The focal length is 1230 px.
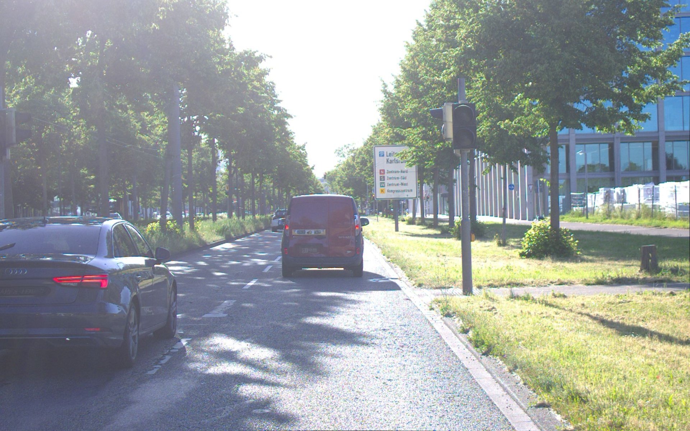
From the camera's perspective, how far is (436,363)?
12.2 m

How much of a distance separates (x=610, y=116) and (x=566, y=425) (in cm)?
2352

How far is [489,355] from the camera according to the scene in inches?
477

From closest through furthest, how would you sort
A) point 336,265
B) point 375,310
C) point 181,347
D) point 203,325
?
point 181,347
point 203,325
point 375,310
point 336,265

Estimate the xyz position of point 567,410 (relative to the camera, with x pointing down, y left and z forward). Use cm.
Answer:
(140, -159, 871)

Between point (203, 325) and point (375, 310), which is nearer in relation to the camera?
point (203, 325)

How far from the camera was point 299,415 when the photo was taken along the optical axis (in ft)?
30.0

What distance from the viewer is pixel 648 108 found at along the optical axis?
103 feet

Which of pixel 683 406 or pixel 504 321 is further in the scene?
pixel 504 321

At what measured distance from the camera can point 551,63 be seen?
30.0 meters

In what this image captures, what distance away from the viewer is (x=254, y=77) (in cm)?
4345

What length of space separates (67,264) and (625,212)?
64896mm

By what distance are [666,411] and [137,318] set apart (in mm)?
4897

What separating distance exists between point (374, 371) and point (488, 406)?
7.63ft

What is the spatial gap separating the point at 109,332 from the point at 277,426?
6.94 feet

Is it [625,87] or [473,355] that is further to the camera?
[625,87]

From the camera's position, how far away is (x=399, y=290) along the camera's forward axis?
23471 mm

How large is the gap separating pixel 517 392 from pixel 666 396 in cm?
124

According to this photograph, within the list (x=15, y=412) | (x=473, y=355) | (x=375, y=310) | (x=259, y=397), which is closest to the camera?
(x=15, y=412)

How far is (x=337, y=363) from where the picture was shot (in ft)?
39.9

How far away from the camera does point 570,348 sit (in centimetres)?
1212

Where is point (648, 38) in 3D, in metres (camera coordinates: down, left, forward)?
(-4.41, -7.87, 31.73)

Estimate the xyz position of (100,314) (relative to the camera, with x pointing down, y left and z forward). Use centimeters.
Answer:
(84, 199, 1011)
